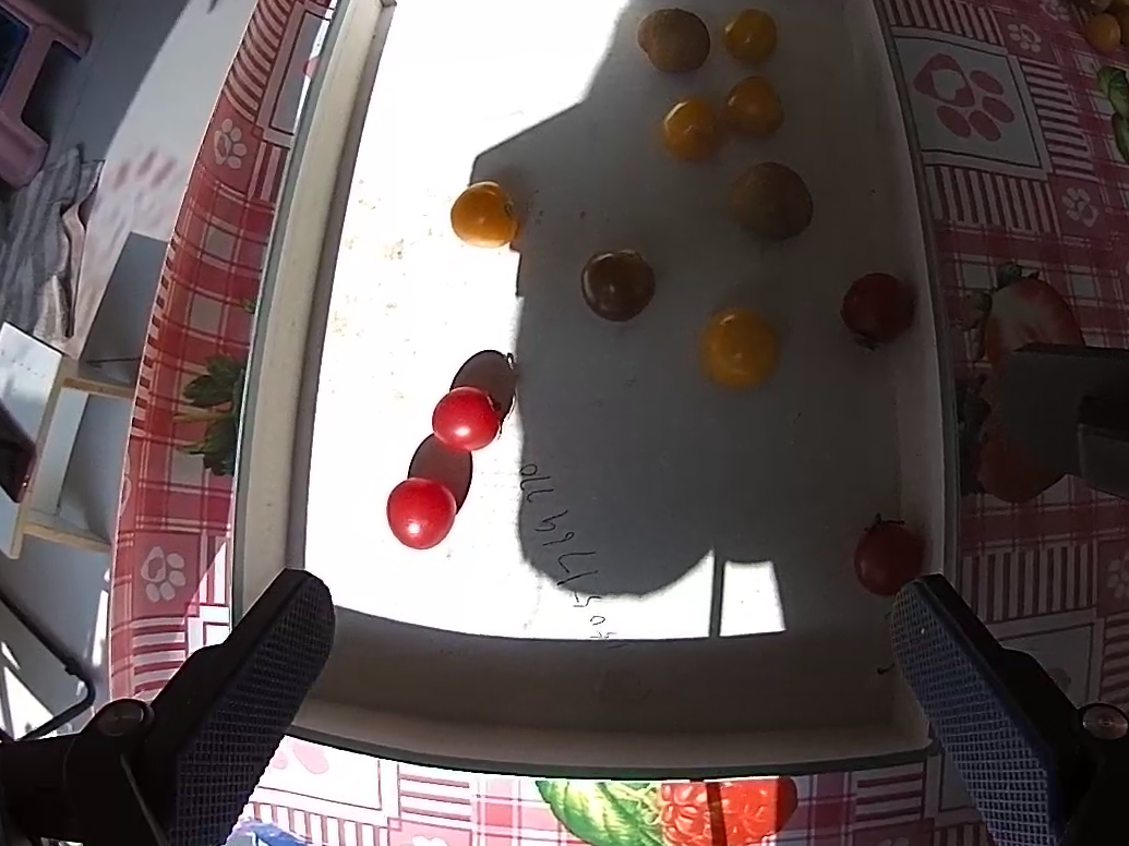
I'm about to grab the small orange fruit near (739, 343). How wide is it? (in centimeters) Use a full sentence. The small orange fruit near (739, 343) is roughly 2.4 centimetres across.
